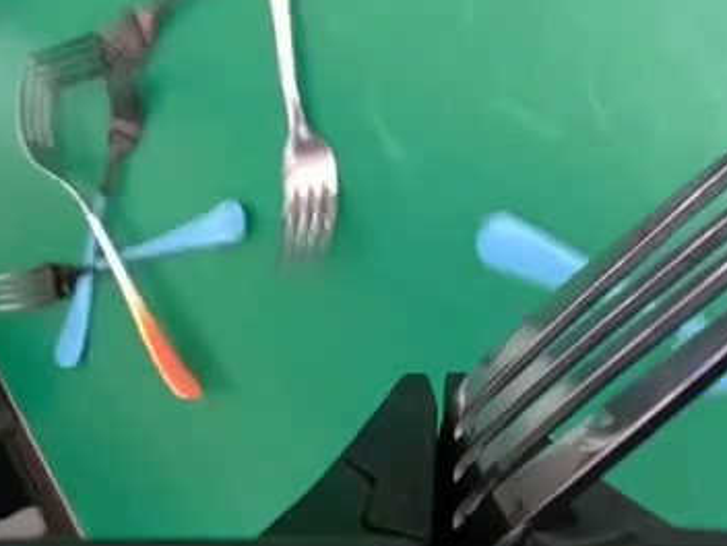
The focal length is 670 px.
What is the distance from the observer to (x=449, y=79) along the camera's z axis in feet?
0.921

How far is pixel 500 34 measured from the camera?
271mm

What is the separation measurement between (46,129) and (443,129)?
24.6 centimetres

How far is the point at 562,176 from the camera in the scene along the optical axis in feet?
0.851

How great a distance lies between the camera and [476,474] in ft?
0.244

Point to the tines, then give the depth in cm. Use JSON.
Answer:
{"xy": [492, 458], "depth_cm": 7.4}

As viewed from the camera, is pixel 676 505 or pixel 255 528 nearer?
pixel 676 505

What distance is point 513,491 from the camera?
0.067 meters

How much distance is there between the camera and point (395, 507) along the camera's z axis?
63 mm

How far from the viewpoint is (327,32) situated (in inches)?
12.08

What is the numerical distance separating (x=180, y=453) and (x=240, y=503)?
4.3 centimetres

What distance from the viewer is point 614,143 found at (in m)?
0.251

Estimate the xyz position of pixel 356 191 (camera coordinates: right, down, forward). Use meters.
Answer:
(-0.003, -0.036, 0.300)

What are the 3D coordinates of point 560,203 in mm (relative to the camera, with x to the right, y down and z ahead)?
(77, -27, 260)

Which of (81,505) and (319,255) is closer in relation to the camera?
(319,255)

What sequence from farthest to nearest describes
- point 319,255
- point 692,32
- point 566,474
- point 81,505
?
point 81,505 → point 319,255 → point 692,32 → point 566,474

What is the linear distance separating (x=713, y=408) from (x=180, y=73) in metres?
0.288

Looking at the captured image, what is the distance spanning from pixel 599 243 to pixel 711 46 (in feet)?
0.256
